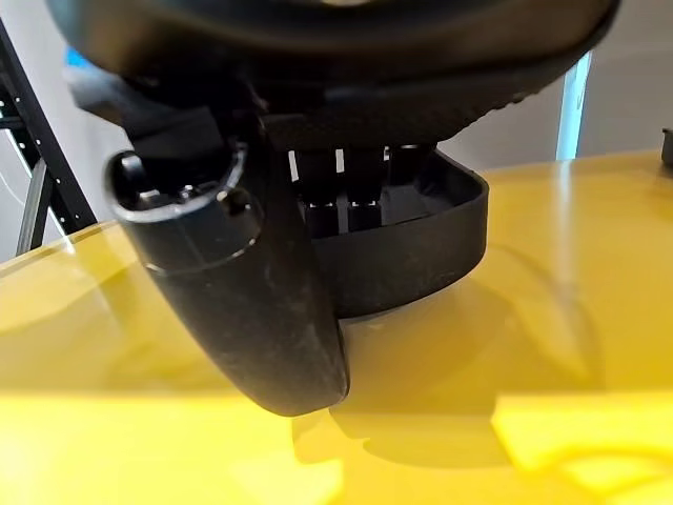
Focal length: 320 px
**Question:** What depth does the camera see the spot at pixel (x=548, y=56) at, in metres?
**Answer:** About 0.05 metres.

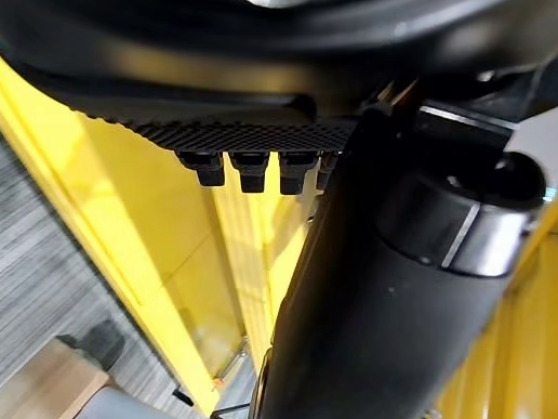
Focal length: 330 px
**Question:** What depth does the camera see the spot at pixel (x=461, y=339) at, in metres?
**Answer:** About 0.07 metres.

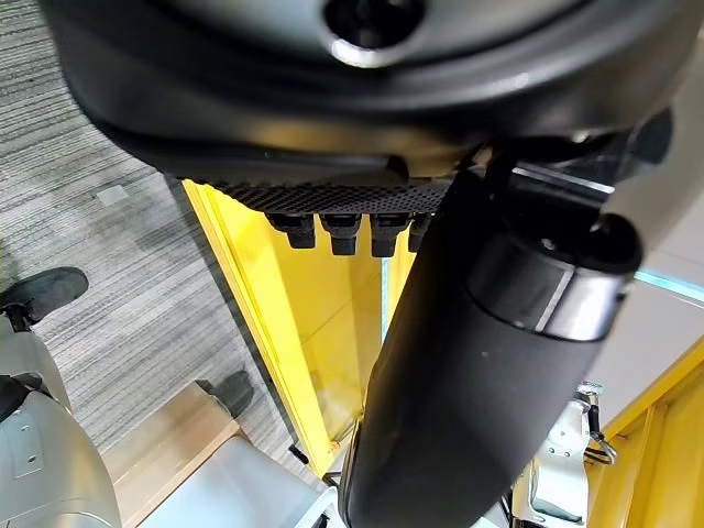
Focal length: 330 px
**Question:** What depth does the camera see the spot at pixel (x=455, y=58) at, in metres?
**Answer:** About 0.04 metres.

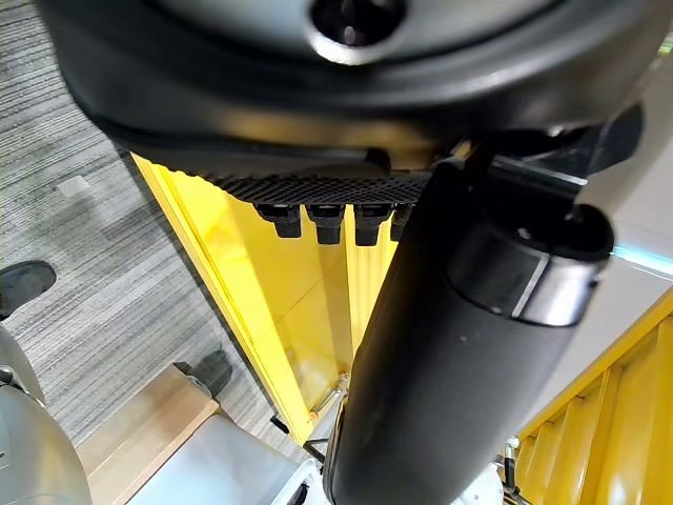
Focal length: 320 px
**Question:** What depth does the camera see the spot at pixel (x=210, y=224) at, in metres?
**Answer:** About 0.60 metres.

